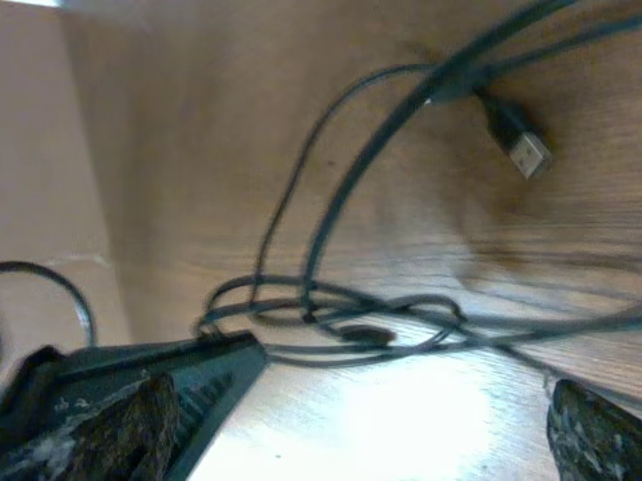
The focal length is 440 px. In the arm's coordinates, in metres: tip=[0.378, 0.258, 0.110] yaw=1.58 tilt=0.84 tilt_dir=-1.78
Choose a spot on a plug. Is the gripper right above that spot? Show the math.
Plug: at (511, 126)
Where the gripper would land: (586, 274)
Error right in the picture ≈ -0.036 m
Error up in the picture ≈ 0.056 m
Picture right, in the arm's axes = (cos(yaw), sin(yaw)) = (cos(1.58), sin(1.58)) = (-0.009, 1.000)
Picture up, in the arm's axes = (-sin(yaw), cos(yaw)) = (-1.000, -0.009)
Move = error right × picture right + error up × picture up = -0.036 × (-0.009, 1.000) + 0.056 × (-1.000, -0.009) = (-0.056, -0.037) m
New position = tip + move = (0.378, 0.258) + (-0.056, -0.037) = (0.322, 0.221) m
Distance to move = √((-0.056)² + (-0.037)²) = 0.067 m
Lined up (within 0.02 m)? 0.067 ≥ 0.02, so no
